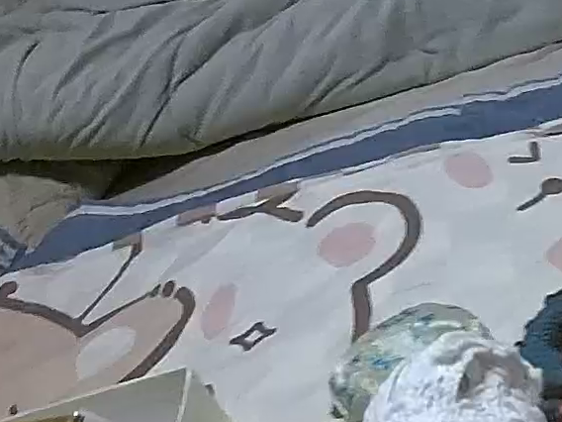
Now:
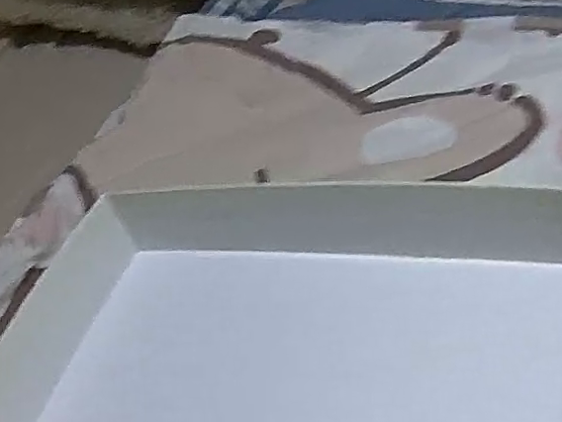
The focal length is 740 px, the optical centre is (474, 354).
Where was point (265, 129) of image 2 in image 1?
[15, 369]
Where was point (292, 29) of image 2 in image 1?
[25, 276]
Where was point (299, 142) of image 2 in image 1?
[36, 375]
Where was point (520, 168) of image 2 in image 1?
[176, 354]
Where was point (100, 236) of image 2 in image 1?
out of view
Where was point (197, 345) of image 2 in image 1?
out of view
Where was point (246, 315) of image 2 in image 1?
out of view
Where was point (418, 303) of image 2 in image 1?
out of view
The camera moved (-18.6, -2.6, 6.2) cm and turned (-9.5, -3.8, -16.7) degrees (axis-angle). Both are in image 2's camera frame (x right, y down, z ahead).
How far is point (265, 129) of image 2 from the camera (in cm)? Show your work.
Match in image 1: (15, 369)
Lens distortion: too large to triangulate
Estimated depth: about 50.7 cm
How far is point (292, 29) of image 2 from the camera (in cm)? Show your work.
Match in image 1: (25, 276)
Lens distortion: too large to triangulate
Estimated depth: about 53.8 cm
